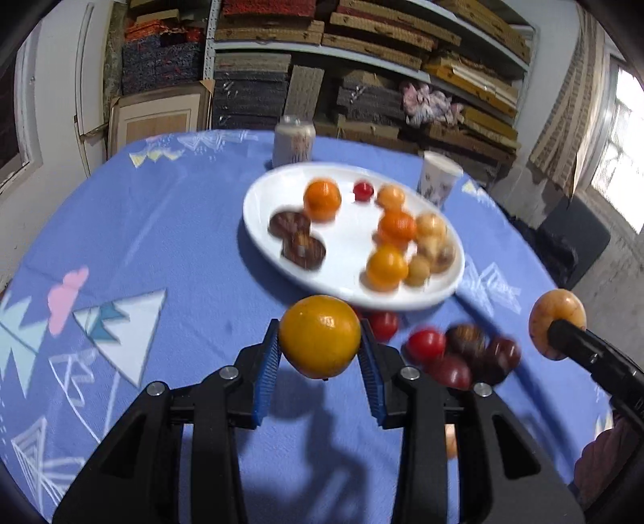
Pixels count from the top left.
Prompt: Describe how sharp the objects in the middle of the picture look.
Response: Fairly sharp and clear

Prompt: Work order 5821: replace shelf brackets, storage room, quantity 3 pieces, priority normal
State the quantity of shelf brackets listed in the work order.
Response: The work order lists 3 pieces.

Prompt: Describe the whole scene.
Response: A table covered with a blue patterned cloth holds a white plate of orange, red, brown and tan round items, with a can and a paper cup behind it. A black gripper in the foreground holds a yellow-orange fruit, and more dark red items lie on the cloth to the right. Shelves stacked with flat cases line the back wall, and a bright window is on the right.

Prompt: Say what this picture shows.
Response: A black two-fingered gripper holds a round yellow-orange fruit above a table with a blue patterned cloth and a white plate of small produce.

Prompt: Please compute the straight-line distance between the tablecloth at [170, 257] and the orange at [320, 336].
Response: roughly 7.8 in

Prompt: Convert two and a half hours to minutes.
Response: 150 minutes

